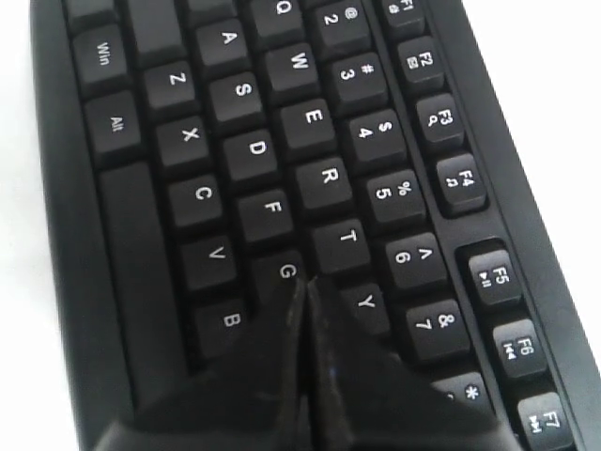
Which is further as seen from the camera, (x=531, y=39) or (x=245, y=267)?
(x=531, y=39)

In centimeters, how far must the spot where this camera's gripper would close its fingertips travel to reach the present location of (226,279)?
2.8

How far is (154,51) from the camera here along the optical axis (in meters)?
0.146

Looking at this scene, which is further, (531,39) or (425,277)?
(531,39)

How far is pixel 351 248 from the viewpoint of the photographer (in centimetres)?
13.2

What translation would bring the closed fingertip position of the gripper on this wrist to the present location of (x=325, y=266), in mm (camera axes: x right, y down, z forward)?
(6, -17, 11)

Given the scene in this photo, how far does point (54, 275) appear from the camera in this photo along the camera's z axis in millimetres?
143

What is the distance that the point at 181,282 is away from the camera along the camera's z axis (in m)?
0.134

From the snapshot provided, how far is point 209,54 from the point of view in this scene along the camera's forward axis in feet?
0.476

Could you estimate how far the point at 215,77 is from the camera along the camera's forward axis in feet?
0.475

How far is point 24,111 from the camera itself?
166 millimetres

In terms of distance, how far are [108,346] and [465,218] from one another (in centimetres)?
10.9

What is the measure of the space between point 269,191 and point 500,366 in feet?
0.258

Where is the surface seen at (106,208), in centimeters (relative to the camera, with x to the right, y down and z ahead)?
(-5.8, 0.0, 14.0)

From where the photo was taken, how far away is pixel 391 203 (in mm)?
133

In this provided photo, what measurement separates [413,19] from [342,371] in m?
0.113

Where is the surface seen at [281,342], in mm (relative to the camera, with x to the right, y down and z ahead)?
(-3, 24, 82)

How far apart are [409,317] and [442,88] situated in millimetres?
69

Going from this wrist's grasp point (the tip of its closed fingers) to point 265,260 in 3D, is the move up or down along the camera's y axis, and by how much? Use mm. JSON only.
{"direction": "up", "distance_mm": 18}

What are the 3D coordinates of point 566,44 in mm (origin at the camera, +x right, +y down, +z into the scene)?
(92, -56, 161)

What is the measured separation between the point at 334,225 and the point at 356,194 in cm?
1.1

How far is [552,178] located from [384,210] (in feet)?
0.206

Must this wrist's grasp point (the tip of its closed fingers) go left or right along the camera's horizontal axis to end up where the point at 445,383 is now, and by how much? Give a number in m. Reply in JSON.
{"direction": "right", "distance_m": 0.037}

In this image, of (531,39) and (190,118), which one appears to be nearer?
(190,118)

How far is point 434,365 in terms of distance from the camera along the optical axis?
125 mm
